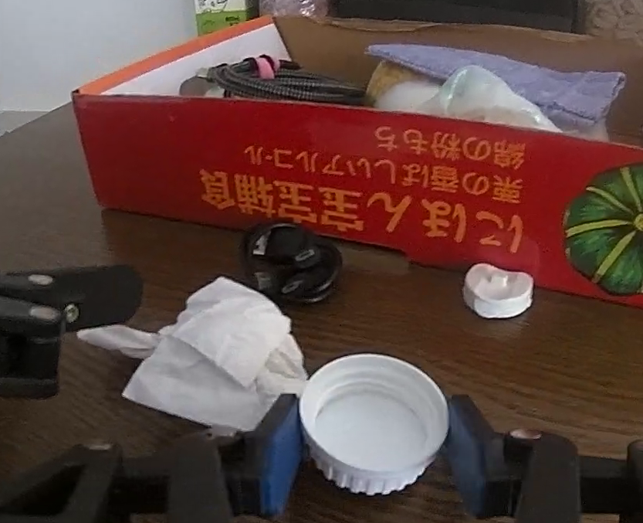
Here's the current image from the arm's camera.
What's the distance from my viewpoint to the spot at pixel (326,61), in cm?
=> 45.7 cm
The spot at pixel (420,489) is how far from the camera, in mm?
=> 156 mm
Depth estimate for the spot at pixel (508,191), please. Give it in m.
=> 0.211 m
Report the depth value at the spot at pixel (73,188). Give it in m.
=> 0.363 m
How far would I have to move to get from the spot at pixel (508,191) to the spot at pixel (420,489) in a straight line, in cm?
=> 11.7 cm
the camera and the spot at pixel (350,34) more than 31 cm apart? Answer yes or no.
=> Yes
